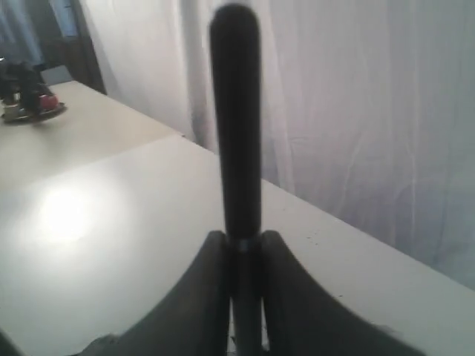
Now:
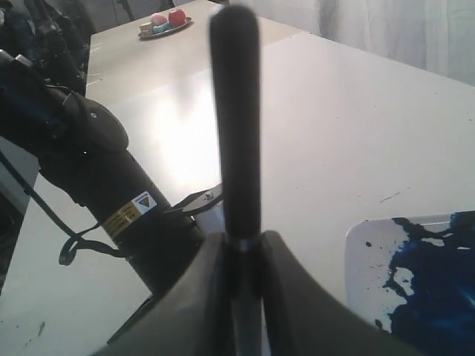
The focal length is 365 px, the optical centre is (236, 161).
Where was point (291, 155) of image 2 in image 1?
[161, 275]
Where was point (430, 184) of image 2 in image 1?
hidden
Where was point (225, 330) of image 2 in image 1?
on the gripper
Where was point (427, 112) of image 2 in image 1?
[276, 228]
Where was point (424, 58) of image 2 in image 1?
[276, 169]
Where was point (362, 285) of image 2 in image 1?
out of view
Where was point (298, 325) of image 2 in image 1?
on the gripper
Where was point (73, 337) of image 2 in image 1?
out of view
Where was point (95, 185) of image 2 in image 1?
out of view
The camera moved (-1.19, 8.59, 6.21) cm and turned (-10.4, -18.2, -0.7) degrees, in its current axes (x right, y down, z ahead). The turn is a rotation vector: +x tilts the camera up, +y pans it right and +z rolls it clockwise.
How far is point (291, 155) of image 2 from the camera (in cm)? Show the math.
In image 1: (161, 275)
Lens distortion: small
Without the rotation = (161, 275) rotated by (10.4, 18.2, 0.7) degrees = (278, 204)
Shift in y = 204 − 155 = 49 px
Pixels from centre = 204 − 161 = 43 px
Depth = (focal length × move down − pixels from centre × move ahead) ÷ shift = (365 × 8.59 − 43 × 6.21) ÷ 49 = (3135.35 − 267.03) ÷ 49 = 2868.32 ÷ 49 = 58.5 cm
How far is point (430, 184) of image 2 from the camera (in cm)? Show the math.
In image 1: hidden, so can't triangulate
Depth by eye ≈ 45.4 cm
